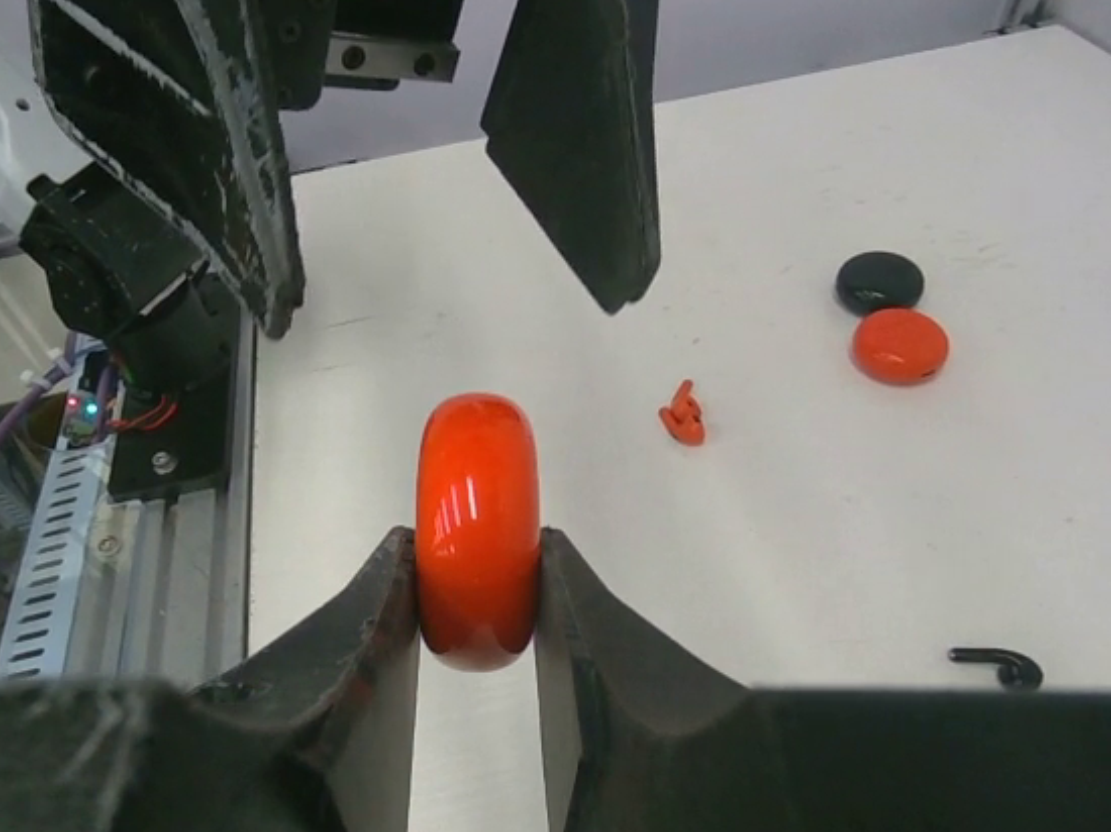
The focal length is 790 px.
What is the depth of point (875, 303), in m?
0.46
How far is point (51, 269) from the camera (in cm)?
40.1
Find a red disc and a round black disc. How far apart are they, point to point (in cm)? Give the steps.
Red disc: at (477, 465), depth ≈ 12.4 cm
Round black disc: at (877, 279), depth ≈ 46.3 cm
Difference in the image plane ≈ 25.5 cm
Depth difference = 46.3 − 12.4 = 33.9 cm
Distance = √(difference in the image plane² + depth difference²) = √(25.5² + 33.9²) = 42.4 cm
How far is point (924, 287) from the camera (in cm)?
45.8
